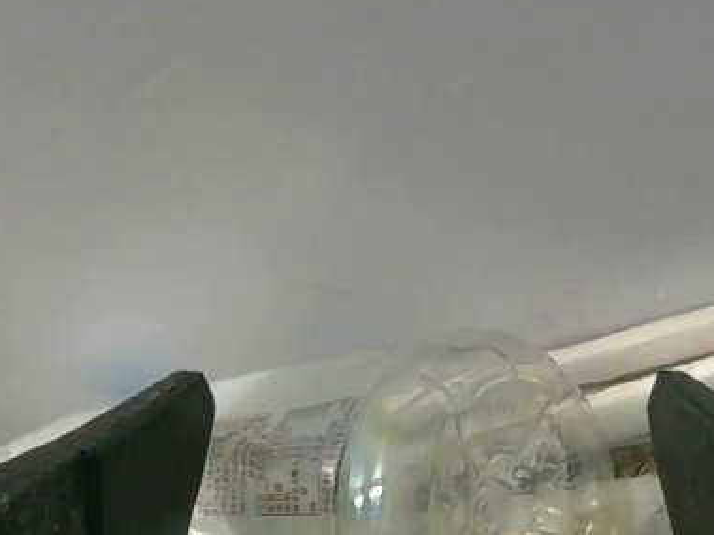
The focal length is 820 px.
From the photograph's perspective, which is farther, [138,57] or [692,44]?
[138,57]

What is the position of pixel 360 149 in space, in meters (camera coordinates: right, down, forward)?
(0.001, -0.021, 0.150)

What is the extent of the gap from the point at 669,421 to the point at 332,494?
61 millimetres

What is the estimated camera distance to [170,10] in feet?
0.429

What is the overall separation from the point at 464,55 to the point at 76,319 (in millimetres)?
140

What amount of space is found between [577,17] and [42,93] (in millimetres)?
94

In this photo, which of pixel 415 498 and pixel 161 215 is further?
pixel 161 215

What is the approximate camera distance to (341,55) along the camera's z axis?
0.433 ft

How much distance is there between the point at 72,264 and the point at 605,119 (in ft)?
0.425

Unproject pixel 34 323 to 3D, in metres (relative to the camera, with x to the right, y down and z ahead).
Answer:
(-0.085, 0.015, 0.230)

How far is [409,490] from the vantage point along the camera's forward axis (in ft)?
0.490

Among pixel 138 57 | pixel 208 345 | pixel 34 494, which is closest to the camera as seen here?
pixel 34 494

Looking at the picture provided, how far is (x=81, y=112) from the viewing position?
0.507 feet

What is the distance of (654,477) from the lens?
151mm

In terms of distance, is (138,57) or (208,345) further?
(208,345)

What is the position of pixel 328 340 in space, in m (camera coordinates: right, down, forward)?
(-0.006, 0.019, 0.211)

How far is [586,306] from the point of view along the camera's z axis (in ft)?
0.577

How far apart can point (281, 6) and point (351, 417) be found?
7.3cm

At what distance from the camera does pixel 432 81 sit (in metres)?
0.133

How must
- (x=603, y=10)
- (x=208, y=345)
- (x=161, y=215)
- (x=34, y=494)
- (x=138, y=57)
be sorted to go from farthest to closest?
(x=208, y=345)
(x=161, y=215)
(x=138, y=57)
(x=603, y=10)
(x=34, y=494)

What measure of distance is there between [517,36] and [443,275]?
0.068 meters

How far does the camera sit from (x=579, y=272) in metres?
0.167

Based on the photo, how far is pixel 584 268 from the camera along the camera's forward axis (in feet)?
0.544
